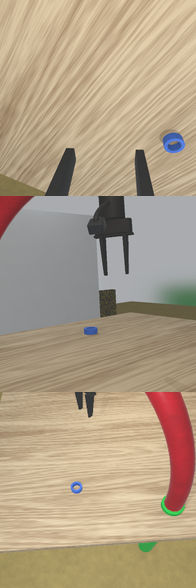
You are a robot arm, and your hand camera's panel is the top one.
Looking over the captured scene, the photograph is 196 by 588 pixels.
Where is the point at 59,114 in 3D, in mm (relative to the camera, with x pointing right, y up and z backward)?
(-86, -36, -401)

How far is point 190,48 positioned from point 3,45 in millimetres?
334

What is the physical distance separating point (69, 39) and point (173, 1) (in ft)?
0.590

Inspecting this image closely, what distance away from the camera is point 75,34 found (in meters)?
0.304

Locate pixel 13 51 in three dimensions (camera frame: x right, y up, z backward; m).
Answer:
(-0.154, 0.085, -0.336)

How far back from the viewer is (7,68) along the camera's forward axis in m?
0.357

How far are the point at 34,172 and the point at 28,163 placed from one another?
42 millimetres

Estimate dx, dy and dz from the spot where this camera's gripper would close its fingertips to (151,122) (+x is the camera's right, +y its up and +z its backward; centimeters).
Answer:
(11.5, -0.6, -23.0)

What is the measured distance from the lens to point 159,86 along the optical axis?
0.332 metres

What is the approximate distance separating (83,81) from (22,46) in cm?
12.4

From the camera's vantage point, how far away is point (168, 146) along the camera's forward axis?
40.0cm

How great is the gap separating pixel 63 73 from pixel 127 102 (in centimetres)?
14.3

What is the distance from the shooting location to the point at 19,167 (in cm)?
52.5

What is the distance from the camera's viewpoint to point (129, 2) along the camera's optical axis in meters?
0.266

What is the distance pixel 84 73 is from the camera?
34.0 centimetres

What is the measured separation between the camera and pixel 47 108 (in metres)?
0.397

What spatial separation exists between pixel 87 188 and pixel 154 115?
335mm

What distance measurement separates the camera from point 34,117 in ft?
1.364

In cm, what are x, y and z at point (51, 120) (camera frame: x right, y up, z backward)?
(-10.6, -5.1, -41.4)
